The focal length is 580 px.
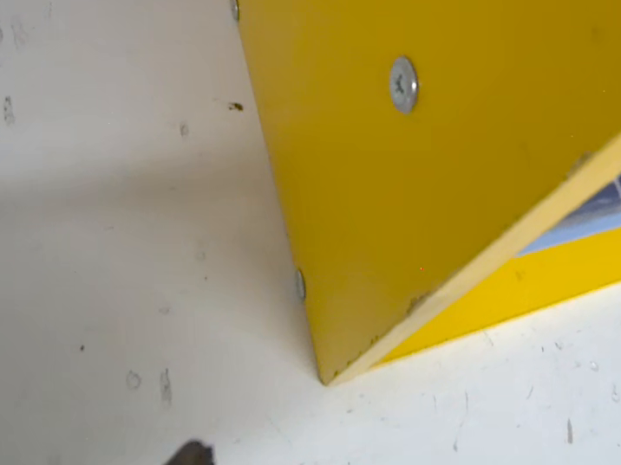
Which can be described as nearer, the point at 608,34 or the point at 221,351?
the point at 608,34

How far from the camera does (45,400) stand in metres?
0.221

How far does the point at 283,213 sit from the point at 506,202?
0.164 meters

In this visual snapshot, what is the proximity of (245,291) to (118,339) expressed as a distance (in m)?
0.044

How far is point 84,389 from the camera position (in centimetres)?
22.3

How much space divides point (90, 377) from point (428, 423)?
0.120 metres

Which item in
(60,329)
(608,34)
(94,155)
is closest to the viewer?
(608,34)

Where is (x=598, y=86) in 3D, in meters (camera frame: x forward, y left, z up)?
(0.064, -0.035, 0.016)

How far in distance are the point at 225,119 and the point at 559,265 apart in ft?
0.526

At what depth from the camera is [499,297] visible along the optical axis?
24.3cm

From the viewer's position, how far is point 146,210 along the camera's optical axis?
0.245 meters

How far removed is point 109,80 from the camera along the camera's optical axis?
261 mm

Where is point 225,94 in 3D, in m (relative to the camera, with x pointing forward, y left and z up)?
(0.268, 0.036, 0.059)

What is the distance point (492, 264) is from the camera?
111 millimetres

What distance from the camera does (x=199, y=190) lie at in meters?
0.251

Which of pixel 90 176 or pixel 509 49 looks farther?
pixel 90 176

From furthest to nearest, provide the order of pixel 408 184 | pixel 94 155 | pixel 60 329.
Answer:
pixel 94 155 > pixel 60 329 > pixel 408 184

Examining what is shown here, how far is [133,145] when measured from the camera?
0.253m

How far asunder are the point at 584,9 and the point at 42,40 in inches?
9.83

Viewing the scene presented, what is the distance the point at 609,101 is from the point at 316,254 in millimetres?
150

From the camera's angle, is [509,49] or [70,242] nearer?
[509,49]

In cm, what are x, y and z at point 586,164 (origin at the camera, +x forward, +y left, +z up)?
(7.0, -3.6, 0.8)

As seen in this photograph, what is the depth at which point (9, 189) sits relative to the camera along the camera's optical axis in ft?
0.789
